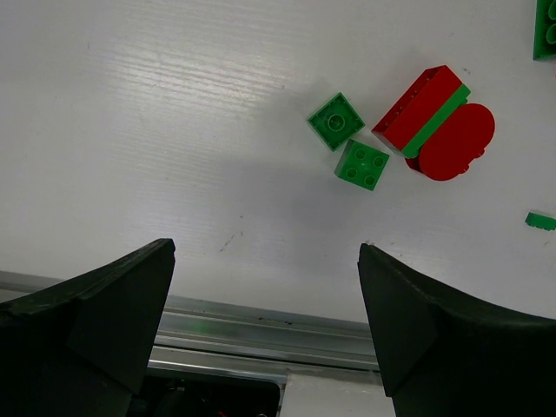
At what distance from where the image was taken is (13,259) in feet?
1.017

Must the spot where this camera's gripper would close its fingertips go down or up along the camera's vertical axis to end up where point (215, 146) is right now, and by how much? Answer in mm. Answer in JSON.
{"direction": "up", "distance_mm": 71}

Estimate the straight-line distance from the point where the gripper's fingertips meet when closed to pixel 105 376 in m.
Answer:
0.076

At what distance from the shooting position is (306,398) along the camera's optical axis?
1.154ft

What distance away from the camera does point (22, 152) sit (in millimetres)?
282

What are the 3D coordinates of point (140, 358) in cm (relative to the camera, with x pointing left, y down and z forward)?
(4.7, 5.0, 11.6)

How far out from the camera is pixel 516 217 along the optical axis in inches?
12.02

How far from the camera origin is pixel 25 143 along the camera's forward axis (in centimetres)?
28.0

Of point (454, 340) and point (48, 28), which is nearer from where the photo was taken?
point (454, 340)

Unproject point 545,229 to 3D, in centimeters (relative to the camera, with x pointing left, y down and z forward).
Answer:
(-24.4, 1.7, 30.8)

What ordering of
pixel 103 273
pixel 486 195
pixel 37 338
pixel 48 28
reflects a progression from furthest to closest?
pixel 486 195, pixel 48 28, pixel 103 273, pixel 37 338

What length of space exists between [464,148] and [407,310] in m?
0.209

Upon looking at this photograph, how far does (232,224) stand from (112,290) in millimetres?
208

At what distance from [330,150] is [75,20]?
22.0 cm

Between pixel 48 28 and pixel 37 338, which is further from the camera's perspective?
pixel 48 28

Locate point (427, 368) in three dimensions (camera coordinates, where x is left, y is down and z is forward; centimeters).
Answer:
(-3.6, 3.7, 8.0)

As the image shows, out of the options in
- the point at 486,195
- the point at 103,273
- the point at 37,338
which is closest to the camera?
the point at 37,338

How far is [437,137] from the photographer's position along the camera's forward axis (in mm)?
253

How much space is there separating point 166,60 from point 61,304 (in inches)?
9.27

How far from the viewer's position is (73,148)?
0.923 feet

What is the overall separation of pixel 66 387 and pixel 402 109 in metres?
0.257

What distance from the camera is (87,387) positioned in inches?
3.31

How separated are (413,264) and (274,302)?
135 mm

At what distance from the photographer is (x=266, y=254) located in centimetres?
31.2

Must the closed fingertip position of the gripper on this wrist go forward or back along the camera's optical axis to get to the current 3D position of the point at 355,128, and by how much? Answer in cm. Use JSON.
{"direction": "forward", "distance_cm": 11.3}

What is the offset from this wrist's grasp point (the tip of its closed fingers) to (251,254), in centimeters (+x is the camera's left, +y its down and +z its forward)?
(1.8, 2.3, 16.2)

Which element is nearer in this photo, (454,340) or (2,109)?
(454,340)
